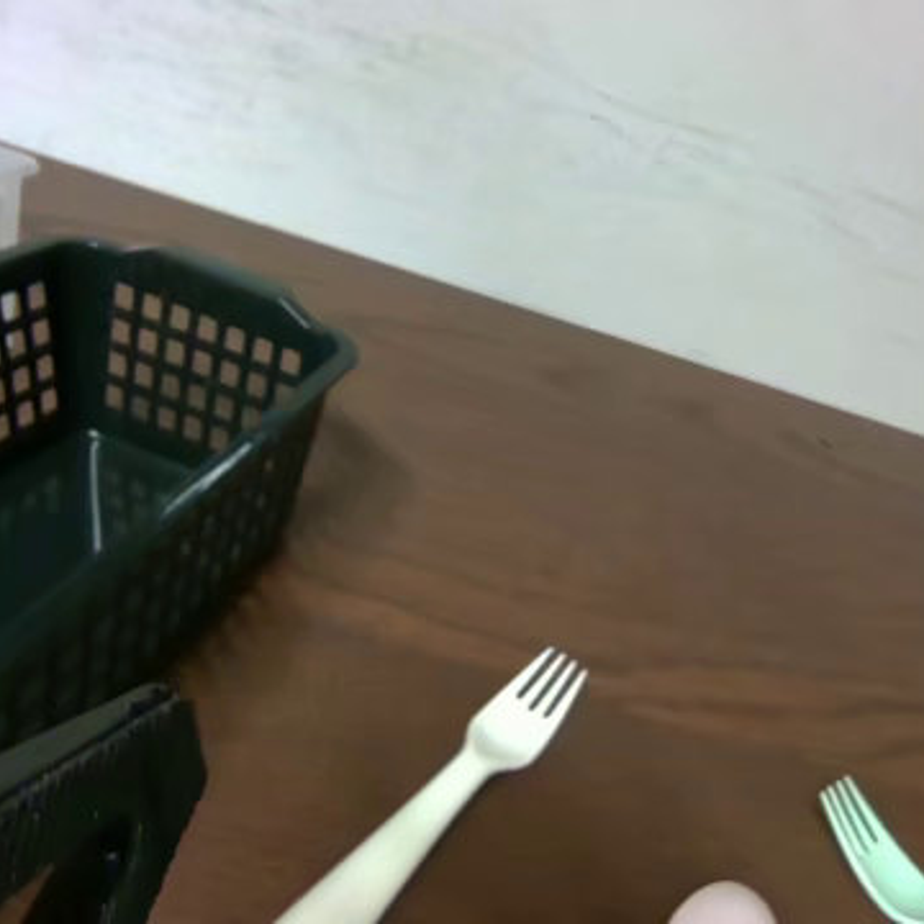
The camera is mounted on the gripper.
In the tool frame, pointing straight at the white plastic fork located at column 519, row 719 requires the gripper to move down.
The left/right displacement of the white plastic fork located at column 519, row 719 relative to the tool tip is 0.9 inches left.
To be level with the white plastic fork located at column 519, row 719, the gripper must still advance 6.4 inches.
